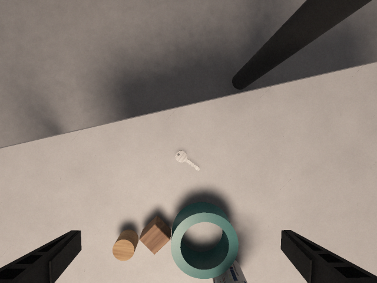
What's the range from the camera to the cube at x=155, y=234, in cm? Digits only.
32.3
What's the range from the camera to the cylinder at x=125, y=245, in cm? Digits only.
32.4
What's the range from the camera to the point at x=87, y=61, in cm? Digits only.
108.8
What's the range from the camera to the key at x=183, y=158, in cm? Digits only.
35.3
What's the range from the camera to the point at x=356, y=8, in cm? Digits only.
39.9
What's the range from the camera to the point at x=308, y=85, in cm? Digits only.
36.1
